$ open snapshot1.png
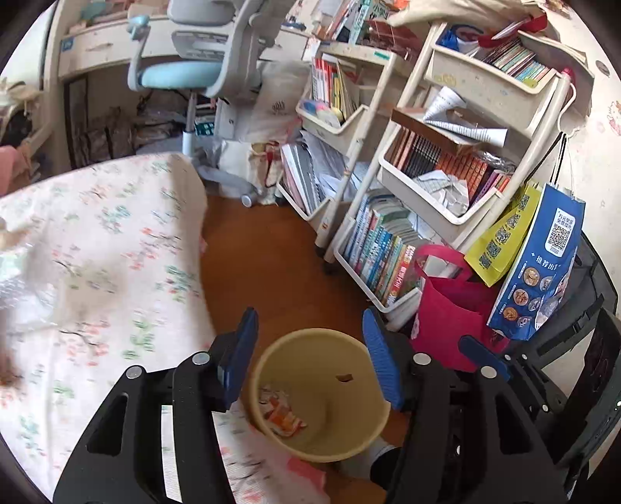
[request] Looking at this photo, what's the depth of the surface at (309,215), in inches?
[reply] About 32.2 inches.
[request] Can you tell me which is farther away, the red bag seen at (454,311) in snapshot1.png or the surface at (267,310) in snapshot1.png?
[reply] That's the surface at (267,310) in snapshot1.png.
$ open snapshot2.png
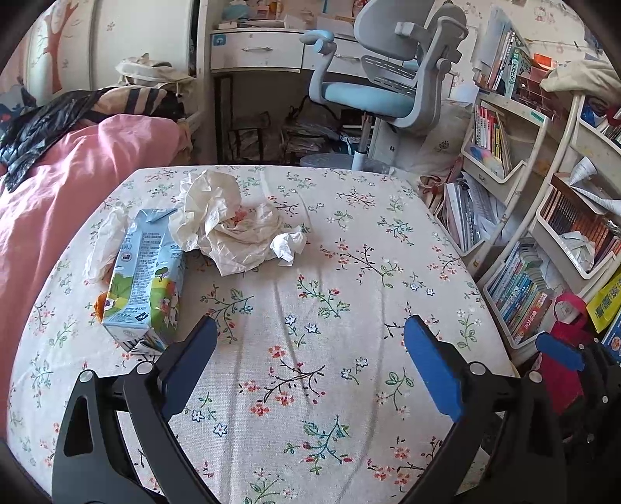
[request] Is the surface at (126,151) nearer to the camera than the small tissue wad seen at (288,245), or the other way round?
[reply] Pretty sure it's the small tissue wad seen at (288,245).
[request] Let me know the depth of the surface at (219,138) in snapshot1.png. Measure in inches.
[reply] It's roughly 32.4 inches from the lens.
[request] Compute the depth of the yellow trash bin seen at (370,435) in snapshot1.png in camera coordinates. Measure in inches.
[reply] About 10.4 inches.
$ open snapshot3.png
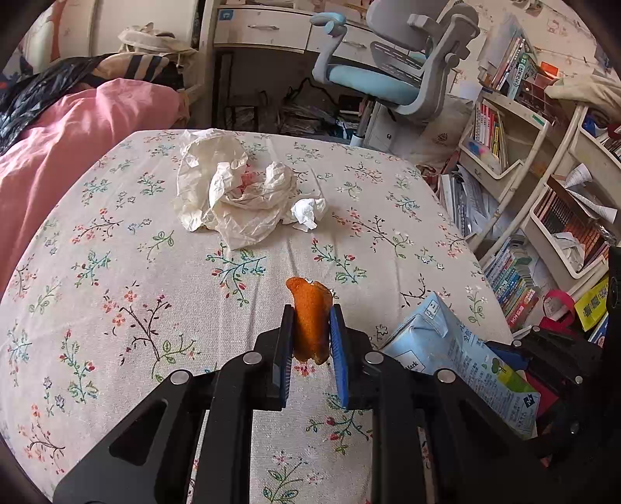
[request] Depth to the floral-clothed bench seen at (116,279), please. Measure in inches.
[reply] Depth: 5.2 inches.
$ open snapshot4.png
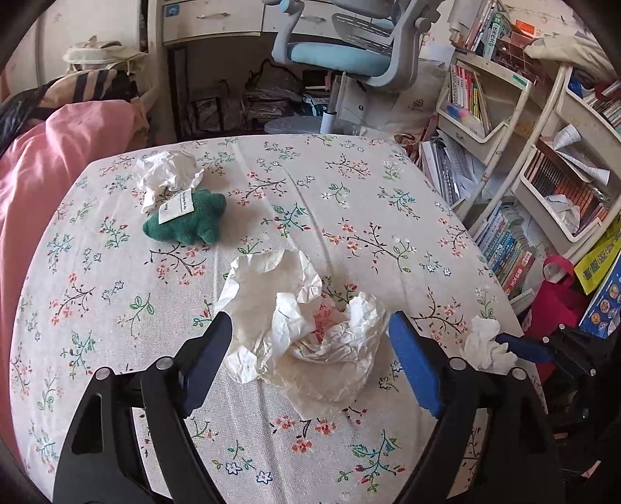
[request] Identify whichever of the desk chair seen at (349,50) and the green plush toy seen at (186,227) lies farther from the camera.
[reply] The desk chair is the farther one.
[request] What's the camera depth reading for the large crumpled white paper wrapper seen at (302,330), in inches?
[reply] I'd estimate 4.4 inches.
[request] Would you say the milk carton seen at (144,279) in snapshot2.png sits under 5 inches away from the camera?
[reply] no
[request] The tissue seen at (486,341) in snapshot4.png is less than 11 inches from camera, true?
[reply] yes
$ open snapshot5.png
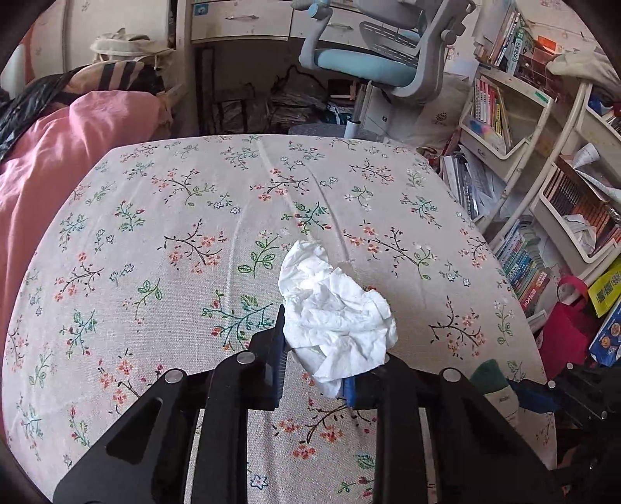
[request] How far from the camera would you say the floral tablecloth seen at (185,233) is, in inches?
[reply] I'd say 6.8 inches.
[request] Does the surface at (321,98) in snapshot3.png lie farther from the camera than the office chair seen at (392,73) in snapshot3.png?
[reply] yes
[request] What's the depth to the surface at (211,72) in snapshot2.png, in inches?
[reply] It's 30.9 inches away.
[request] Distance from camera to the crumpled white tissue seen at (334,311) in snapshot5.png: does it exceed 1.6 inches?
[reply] yes
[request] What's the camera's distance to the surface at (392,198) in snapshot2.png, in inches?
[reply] It's 12.9 inches away.
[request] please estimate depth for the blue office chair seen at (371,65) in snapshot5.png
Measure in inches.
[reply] About 18.0 inches from the camera.
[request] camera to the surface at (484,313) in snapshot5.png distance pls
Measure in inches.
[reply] 6.2 inches.
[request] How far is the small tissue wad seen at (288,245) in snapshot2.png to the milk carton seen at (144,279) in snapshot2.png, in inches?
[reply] ~4.8 inches
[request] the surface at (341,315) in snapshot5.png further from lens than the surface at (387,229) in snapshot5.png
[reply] no
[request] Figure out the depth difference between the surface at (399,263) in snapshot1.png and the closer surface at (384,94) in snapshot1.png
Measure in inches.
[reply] Approximately 5.5 inches.
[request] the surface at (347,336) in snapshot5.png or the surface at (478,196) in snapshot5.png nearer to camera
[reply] Pretty sure it's the surface at (347,336) in snapshot5.png.
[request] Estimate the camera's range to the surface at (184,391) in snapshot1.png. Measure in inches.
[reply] Roughly 2.2 inches from the viewpoint.
